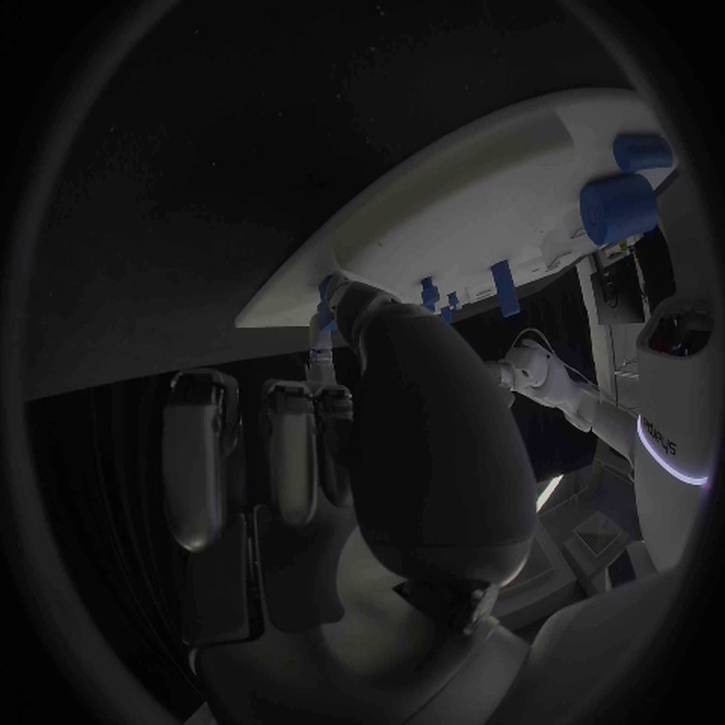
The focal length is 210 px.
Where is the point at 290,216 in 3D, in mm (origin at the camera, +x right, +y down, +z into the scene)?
(-30, -52, 79)

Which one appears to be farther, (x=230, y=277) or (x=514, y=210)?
(x=230, y=277)

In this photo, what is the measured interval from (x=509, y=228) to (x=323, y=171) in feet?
0.328

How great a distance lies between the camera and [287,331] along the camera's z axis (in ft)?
0.772

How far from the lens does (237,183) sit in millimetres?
53

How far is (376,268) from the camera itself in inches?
3.96

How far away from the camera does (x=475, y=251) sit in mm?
108

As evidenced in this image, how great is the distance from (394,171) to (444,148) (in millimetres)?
21

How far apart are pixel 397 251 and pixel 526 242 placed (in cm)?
11.0

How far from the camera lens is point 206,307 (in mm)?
116

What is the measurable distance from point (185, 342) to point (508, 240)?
0.270m

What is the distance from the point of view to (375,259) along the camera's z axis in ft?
0.297

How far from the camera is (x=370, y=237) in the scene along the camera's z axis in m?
0.079

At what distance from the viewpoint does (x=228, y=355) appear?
0.245 m

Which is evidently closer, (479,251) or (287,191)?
(287,191)

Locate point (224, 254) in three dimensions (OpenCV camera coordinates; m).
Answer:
(-0.067, -0.043, 0.082)

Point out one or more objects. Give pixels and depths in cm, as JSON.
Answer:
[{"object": "board", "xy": [455, 198], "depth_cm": 5.9}]
